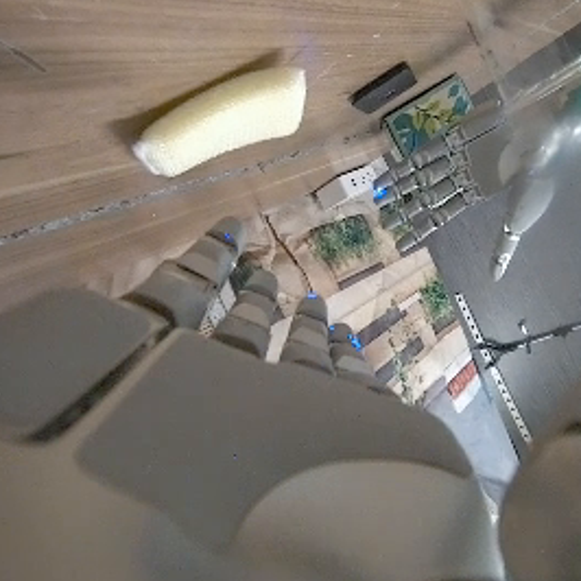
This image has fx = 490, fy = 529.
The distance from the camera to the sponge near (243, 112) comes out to 0.283 metres.
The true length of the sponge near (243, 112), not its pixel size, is 0.103 metres.
